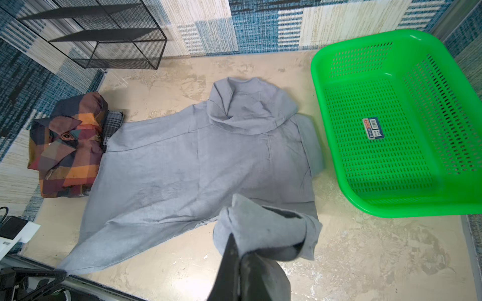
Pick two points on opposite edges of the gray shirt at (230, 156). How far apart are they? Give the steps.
Real size ~ 66.6 cm
Endpoints: (90, 192), (316, 135)
Size in pixels = sqrt((316 - 90)**2 + (192 - 135)**2) = 233 px
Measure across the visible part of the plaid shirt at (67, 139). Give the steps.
Real size ~ 29.1 cm
Endpoints: (64, 196), (70, 98)
Size in pixels = sqrt((70 - 64)**2 + (196 - 98)**2) = 98 px
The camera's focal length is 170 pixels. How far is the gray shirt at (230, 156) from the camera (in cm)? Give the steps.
Distance from the camera = focal length * real size / size in pixels = 170 * 66.6 / 233 = 48.6 cm
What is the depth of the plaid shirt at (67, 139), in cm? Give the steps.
Distance from the camera = focal length * real size / size in pixels = 170 * 29.1 / 98 = 50.5 cm
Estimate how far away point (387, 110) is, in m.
0.425
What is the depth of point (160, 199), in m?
0.462
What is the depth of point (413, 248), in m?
0.332
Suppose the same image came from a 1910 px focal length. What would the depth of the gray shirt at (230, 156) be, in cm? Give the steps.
Distance from the camera = focal length * real size / size in pixels = 1910 * 66.6 / 233 = 545.9 cm
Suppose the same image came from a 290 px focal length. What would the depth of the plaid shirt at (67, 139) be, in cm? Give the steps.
Distance from the camera = focal length * real size / size in pixels = 290 * 29.1 / 98 = 86.1 cm
